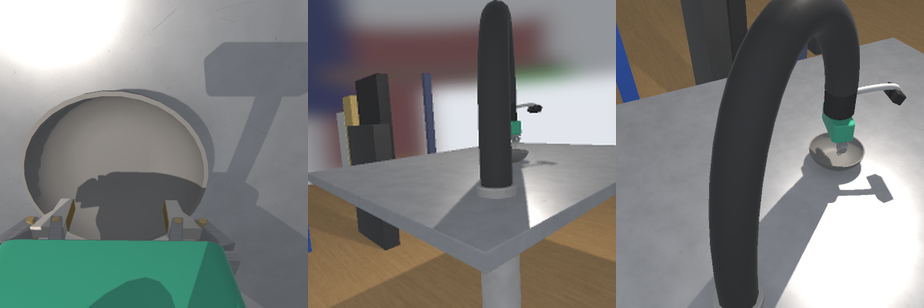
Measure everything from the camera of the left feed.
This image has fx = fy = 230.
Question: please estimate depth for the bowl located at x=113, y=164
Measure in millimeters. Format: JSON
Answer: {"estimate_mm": 204}

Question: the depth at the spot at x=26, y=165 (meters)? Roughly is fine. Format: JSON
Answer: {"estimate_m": 0.16}

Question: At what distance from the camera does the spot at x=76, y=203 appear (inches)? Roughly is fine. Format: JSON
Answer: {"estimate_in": 8}

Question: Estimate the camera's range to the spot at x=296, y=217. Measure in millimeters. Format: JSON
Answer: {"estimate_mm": 259}

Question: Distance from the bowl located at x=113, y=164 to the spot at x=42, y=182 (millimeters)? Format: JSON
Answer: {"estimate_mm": 60}

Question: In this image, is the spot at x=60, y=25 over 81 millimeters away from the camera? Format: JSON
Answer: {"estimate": true}

